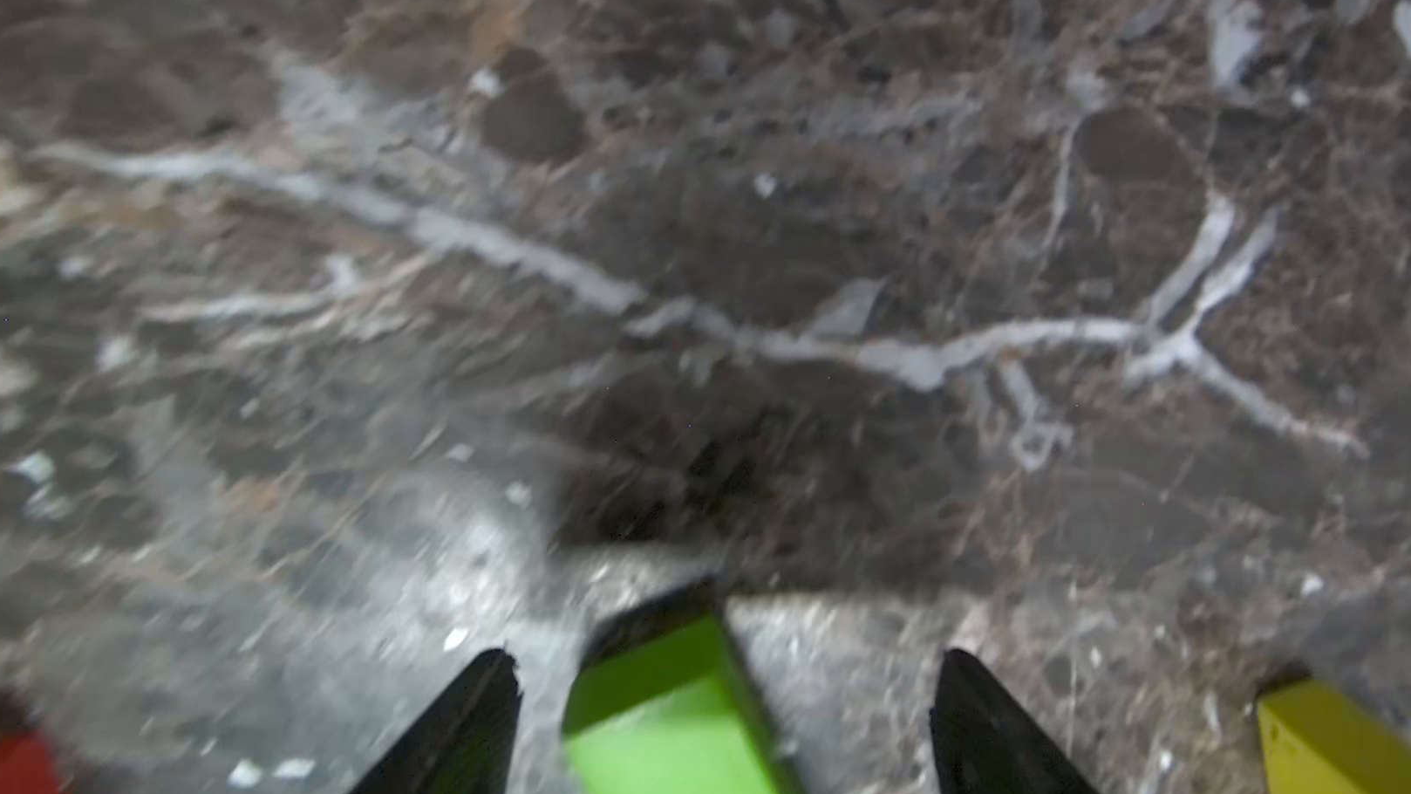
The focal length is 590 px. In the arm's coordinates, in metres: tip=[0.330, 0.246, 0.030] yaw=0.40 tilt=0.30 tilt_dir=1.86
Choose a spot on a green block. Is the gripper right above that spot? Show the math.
Green block: pixel (685, 776)
Where the gripper would land: (722, 639)
Offset right in the picture ≈ -0.006 m
Offset up in the picture ≈ -0.020 m
Picture right, in the arm's axes = (cos(yaw), sin(yaw)) = (cos(0.40), sin(0.40)) = (0.921, 0.389)
Picture up, in the arm's axes = (-sin(yaw), cos(yaw)) = (-0.389, 0.921)
Move = offset right × picture right + offset up × picture up = -0.006 × (0.921, 0.389) + (-0.020) × (-0.389, 0.921) = (0.002, -0.021) m
New position = tip + move = (0.330, 0.246) + (0.002, -0.021) = (0.332, 0.225) m
Length of the move = √(0.002² + (-0.021)²) = 0.021 m
Lined up (within 0.02 m)? 0.021 ≥ 0.02, so no
